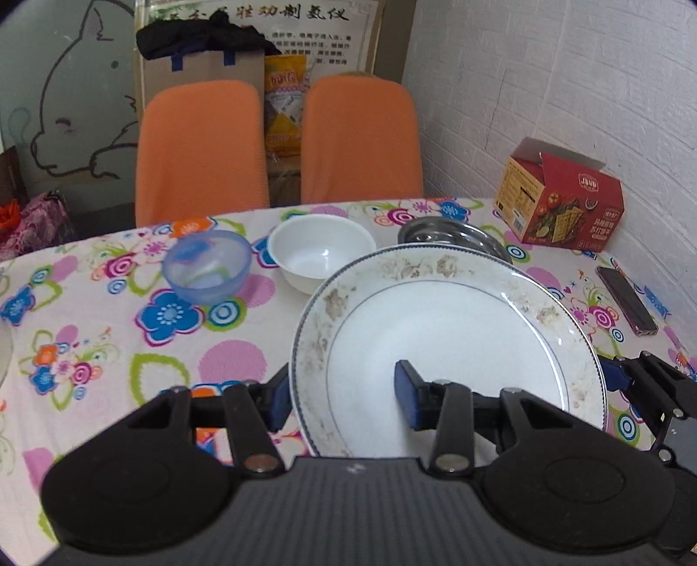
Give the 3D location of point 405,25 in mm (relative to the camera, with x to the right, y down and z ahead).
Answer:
(184, -1076, 986)

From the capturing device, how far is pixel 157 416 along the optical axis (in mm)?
77

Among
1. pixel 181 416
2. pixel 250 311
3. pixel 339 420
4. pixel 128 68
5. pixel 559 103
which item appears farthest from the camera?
pixel 128 68

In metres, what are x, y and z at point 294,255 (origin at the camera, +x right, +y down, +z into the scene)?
(-0.077, -0.040, 0.372)

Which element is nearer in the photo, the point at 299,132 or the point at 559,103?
the point at 559,103

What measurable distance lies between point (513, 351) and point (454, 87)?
102.6 cm

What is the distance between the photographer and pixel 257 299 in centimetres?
33.4

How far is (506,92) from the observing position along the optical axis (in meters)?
0.691

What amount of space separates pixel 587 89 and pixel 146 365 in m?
0.874

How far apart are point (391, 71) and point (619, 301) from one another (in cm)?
123.0

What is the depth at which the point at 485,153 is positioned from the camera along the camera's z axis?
2.735ft

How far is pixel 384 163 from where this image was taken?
90.7cm

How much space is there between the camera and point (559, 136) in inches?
22.89

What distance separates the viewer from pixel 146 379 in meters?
0.242

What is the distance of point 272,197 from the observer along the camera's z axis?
1.056m

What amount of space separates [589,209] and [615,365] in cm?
40.1

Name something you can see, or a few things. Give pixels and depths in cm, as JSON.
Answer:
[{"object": "big plate", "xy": [449, 331], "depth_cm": 17.7}]

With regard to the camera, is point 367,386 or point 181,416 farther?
point 367,386
